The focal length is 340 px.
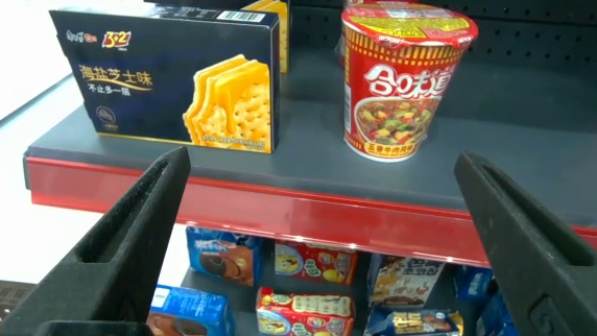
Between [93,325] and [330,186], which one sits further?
[330,186]

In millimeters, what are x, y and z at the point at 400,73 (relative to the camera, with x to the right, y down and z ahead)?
(81, -75, 272)

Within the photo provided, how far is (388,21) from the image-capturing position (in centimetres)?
27.8

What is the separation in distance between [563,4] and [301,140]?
1.554ft

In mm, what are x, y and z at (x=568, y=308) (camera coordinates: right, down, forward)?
(59, 31, 74)

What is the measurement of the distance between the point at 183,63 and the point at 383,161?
207mm

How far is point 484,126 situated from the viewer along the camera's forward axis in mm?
381

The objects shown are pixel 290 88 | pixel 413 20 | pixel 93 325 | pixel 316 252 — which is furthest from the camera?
pixel 316 252

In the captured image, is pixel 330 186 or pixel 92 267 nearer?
pixel 92 267

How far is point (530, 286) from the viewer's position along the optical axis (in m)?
0.086

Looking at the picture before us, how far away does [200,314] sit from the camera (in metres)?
0.571

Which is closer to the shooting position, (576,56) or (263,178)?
(263,178)

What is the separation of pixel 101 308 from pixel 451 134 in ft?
1.210

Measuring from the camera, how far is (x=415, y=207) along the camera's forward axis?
29.4cm

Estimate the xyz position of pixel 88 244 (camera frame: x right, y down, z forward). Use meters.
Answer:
(-0.051, 0.019, 0.080)

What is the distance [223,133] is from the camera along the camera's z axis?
33.9cm

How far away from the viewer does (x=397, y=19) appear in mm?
282

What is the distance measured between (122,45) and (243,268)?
1.659 ft

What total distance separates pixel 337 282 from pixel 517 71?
1.667 feet

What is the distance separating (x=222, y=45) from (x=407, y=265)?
0.514 m

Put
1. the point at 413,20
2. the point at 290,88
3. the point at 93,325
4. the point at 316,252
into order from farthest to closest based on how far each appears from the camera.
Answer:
the point at 316,252, the point at 290,88, the point at 413,20, the point at 93,325

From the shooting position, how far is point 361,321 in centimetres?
65.6

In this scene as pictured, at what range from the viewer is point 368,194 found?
0.302 meters
